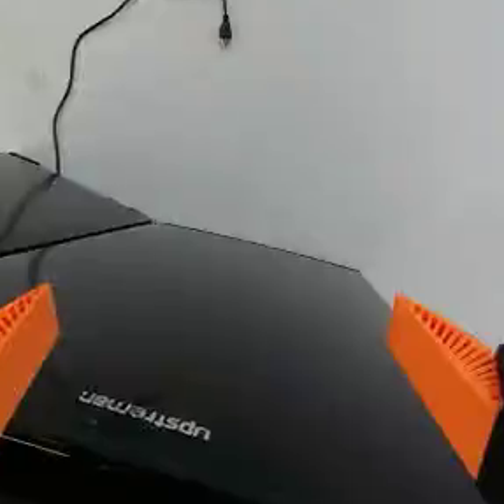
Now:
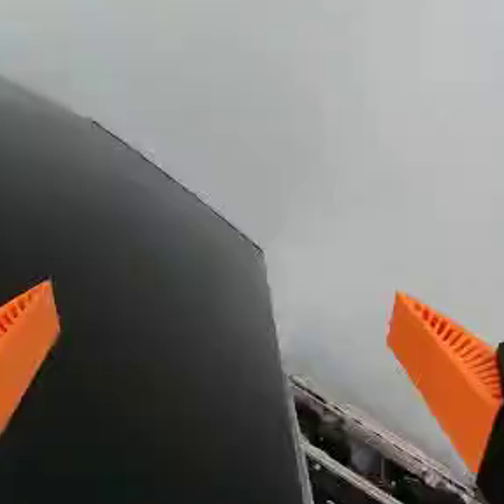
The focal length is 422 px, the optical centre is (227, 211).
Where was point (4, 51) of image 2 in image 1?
[89, 163]
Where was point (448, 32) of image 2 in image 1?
[500, 134]
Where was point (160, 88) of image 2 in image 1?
[225, 193]
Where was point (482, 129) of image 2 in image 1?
out of view
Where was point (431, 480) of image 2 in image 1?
out of view
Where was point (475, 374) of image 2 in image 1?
on the gripper
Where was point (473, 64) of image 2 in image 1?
out of view
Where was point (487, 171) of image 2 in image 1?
out of view
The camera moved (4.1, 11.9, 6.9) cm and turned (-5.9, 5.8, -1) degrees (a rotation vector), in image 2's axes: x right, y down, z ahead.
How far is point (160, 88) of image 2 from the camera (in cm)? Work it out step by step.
Match in image 1: (225, 193)
Lens distortion: small
Corrected for the turn = (225, 193) rotated by (5.9, -5.8, 1) degrees = (183, 148)
Parallax in y = 148 - 88 = 60 px
Pixels from centre = 148 - 211 = -63 px
Depth = (focal length * move down - pixels from centre * move ahead) / parallax = (422 * 11.9 - (-63) * 6.9) / 60 = (5021.8 - (-434.7)) / 60 = 5456.5 / 60 = 90.9 cm
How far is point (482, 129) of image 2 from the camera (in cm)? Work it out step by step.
Match in image 1: out of view, so can't triangulate
Estimated depth ~ 87.8 cm
